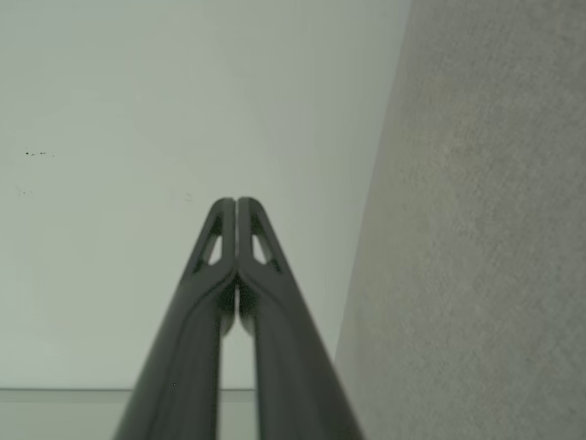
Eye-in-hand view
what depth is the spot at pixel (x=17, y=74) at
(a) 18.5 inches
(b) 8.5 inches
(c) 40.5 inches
a
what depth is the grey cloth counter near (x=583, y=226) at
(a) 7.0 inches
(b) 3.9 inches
a
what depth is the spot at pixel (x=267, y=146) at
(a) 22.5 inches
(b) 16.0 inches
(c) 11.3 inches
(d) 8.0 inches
a
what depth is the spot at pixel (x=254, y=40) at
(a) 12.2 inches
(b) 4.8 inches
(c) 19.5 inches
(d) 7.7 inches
c
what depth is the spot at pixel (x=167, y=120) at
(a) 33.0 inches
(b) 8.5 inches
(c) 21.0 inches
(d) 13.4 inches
c
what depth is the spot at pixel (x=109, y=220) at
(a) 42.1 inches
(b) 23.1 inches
b
